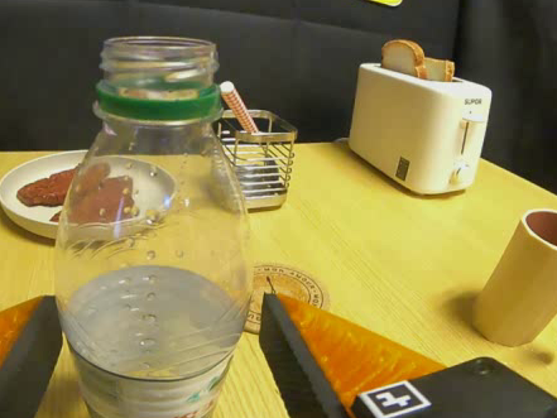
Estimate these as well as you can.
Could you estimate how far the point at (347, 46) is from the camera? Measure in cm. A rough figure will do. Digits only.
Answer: 78
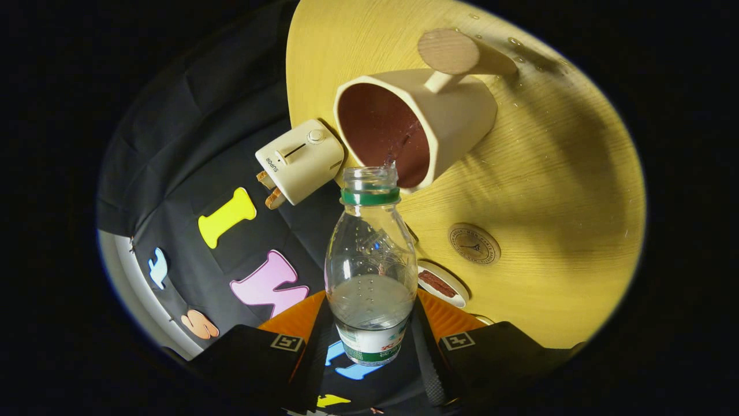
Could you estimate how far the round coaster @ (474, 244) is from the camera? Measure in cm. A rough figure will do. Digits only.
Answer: 25
